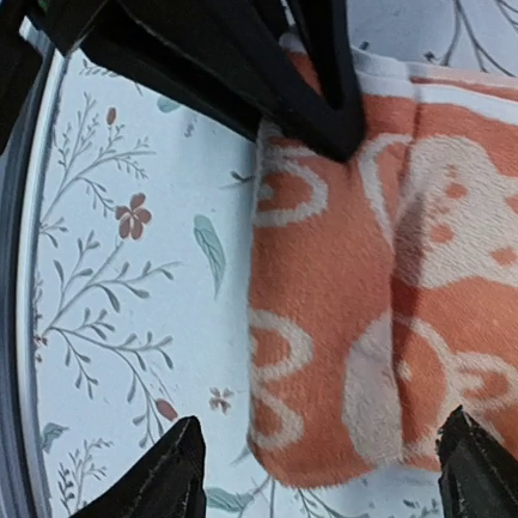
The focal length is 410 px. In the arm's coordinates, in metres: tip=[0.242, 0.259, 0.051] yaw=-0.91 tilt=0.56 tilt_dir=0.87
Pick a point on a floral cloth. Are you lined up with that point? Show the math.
Floral cloth: at (136, 287)
Where the gripper would land: (327, 421)
Error right in the image ≈ -0.080 m
Error up in the image ≈ 0.036 m
Image right, in the arm's axes = (cos(yaw), sin(yaw)) = (cos(-0.91), sin(-0.91)) = (0.614, -0.790)
Image up, in the arm's axes = (-sin(yaw), cos(yaw)) = (0.790, 0.614)
Move = error right × image right + error up × image up = -0.080 × (0.614, -0.790) + 0.036 × (0.790, 0.614) = (-0.021, 0.085) m
New position = tip + move = (0.242, 0.259) + (-0.021, 0.085) = (0.221, 0.344) m
Length of the move = √((-0.021)² + 0.085²) = 0.088 m
Lined up (within 0.02 m)? 0.088 ≥ 0.02, so no
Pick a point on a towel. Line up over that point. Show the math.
Towel: at (437, 273)
Where the gripper would land: (327, 421)
Error right in the image ≈ 0.033 m
Error up in the image ≈ 0.040 m
Image right, in the arm's axes = (cos(yaw), sin(yaw)) = (cos(-0.91), sin(-0.91)) = (0.614, -0.790)
Image up, in the arm's axes = (-sin(yaw), cos(yaw)) = (0.790, 0.614)
Move = error right × image right + error up × image up = 0.033 × (0.614, -0.790) + 0.040 × (0.790, 0.614) = (0.052, -0.002) m
New position = tip + move = (0.242, 0.259) + (0.052, -0.002) = (0.294, 0.257) m
Length of the move = √(0.052² + (-0.002)²) = 0.052 m
Lined up before the move (within 0.02 m)? 0.052 ≥ 0.02, so no
